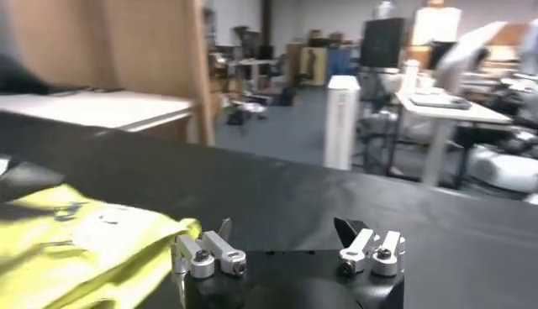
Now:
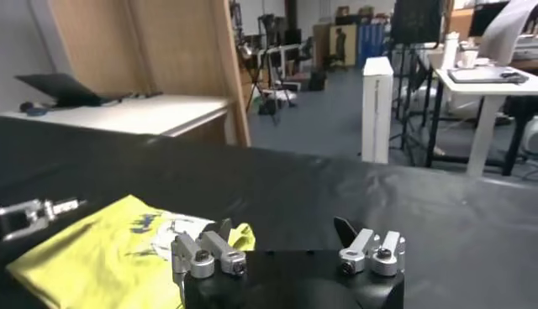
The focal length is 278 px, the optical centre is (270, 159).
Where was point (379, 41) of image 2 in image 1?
[346, 65]
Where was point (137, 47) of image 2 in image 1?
[101, 40]
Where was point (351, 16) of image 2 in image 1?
[322, 39]
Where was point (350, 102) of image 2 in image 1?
[316, 119]
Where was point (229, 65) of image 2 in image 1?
[197, 66]
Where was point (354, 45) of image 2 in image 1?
[323, 67]
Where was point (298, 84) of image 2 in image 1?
[268, 98]
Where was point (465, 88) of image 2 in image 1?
[422, 110]
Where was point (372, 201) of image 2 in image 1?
[330, 204]
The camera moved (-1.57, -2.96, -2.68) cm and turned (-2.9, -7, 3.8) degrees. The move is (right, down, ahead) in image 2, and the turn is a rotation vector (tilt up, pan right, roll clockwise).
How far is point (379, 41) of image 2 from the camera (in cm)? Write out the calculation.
Same point in image 1: (346, 65)
Lens distortion: small
Corrected for the turn = (346, 65) rotated by (2.9, 7, -3.8) degrees = (378, 38)
Disparity in y = 38 - 41 = -3 px, too small to triangulate
Estimated depth ≈ 598.1 cm
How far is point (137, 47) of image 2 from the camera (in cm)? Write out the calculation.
Same point in image 1: (101, 40)
Lens distortion: small
Corrected for the turn = (101, 40) rotated by (2.9, 7, -3.8) degrees = (134, 41)
Disparity in y = 41 - 47 = -6 px, too small to triangulate
Estimated depth ≈ 219.1 cm
